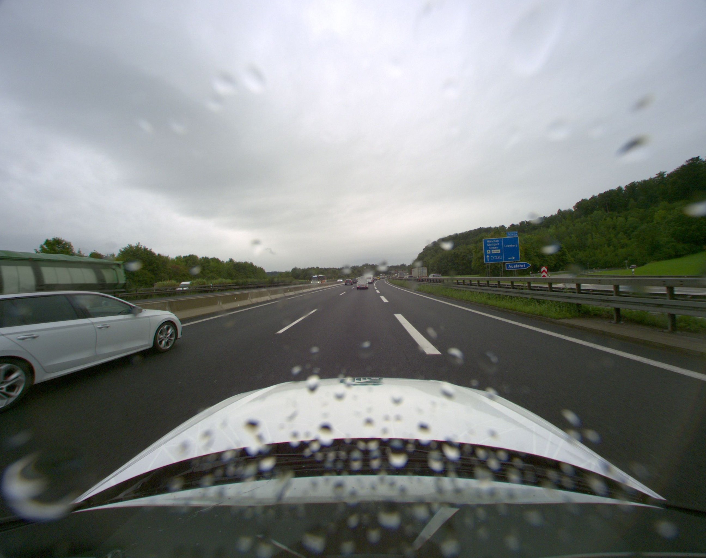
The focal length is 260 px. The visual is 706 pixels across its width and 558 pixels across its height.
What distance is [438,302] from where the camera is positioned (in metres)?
16.3

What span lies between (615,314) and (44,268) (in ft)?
77.9

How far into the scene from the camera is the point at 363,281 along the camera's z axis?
123 feet

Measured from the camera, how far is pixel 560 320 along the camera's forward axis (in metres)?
8.50

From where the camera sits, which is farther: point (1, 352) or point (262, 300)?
point (262, 300)

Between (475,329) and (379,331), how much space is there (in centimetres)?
282

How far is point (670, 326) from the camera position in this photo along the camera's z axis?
6300 millimetres

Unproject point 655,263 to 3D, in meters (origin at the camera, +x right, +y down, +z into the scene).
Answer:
(84.61, -3.85, 75.20)

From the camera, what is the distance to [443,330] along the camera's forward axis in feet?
25.3

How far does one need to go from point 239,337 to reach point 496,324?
7.69m

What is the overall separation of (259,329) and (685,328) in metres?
11.0

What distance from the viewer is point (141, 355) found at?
17.4ft

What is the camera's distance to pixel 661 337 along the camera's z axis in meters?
5.87

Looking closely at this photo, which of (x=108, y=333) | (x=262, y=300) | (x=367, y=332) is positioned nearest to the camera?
(x=108, y=333)

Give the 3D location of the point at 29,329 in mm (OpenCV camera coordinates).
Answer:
(-4350, 685, 3502)

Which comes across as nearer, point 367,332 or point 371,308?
point 367,332

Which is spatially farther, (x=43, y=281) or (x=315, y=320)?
(x=43, y=281)

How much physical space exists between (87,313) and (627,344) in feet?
34.0

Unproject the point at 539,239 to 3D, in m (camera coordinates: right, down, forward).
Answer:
(54.93, -11.29, 79.77)

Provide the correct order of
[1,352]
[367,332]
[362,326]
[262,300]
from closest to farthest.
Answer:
1. [1,352]
2. [367,332]
3. [362,326]
4. [262,300]

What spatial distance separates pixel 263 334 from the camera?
7.54 meters

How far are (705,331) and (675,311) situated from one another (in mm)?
903

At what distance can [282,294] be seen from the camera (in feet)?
77.8
